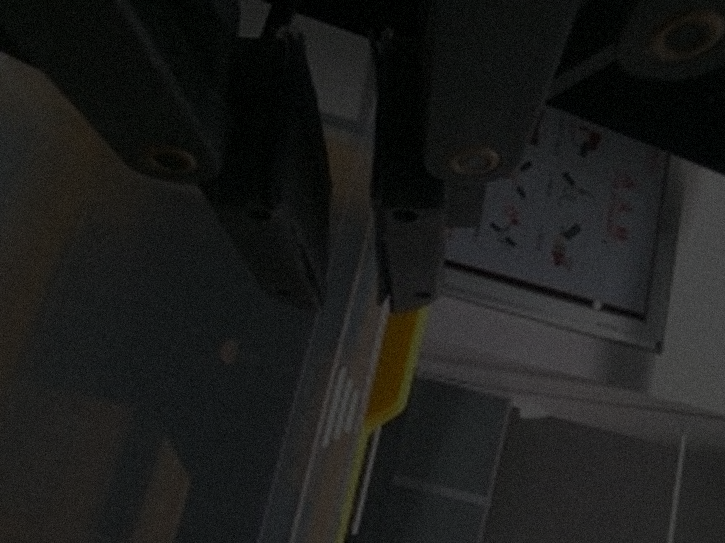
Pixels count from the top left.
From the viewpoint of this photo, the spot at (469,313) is 1.37 m away.
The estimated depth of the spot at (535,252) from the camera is 1.41 m.
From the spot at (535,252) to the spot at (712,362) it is 0.52 m.
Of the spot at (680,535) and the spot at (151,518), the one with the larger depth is the spot at (680,535).
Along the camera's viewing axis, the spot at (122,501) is 0.16 m out.
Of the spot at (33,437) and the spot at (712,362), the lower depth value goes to the spot at (33,437).
